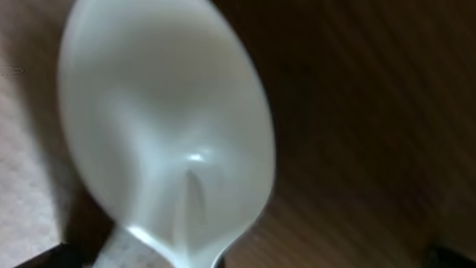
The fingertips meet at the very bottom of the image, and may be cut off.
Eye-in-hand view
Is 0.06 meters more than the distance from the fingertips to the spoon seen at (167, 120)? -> Yep
